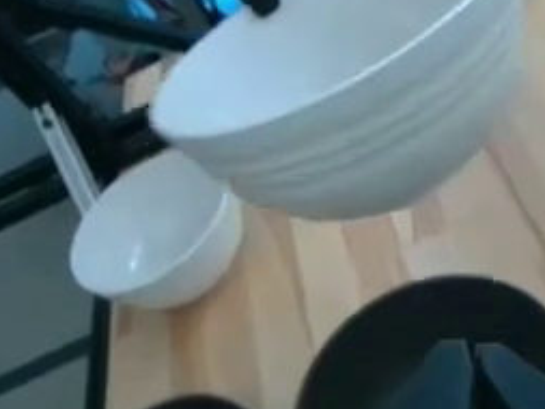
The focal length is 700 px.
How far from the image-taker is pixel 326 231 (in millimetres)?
607

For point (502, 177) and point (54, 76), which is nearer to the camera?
point (502, 177)

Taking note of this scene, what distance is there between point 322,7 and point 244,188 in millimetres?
121

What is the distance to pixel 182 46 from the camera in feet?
2.443

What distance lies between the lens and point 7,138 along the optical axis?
2833 millimetres

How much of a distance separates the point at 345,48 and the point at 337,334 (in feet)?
0.497

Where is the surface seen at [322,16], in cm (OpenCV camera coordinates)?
(2.4, -8.6, 32.9)

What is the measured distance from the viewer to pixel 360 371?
1.236 ft

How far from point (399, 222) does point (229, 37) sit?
0.947 feet

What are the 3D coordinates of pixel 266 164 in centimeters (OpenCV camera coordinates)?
(-0.1, -1.3, 23.3)

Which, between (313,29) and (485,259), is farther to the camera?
(485,259)

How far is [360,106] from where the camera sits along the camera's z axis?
21.3 cm

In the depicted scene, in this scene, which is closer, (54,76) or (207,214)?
(207,214)

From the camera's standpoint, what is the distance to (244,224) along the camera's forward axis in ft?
2.185

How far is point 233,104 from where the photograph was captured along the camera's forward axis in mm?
313

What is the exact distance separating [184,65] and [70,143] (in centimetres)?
49.2

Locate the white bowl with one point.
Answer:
[360,61]

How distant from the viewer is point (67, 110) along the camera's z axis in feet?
2.559
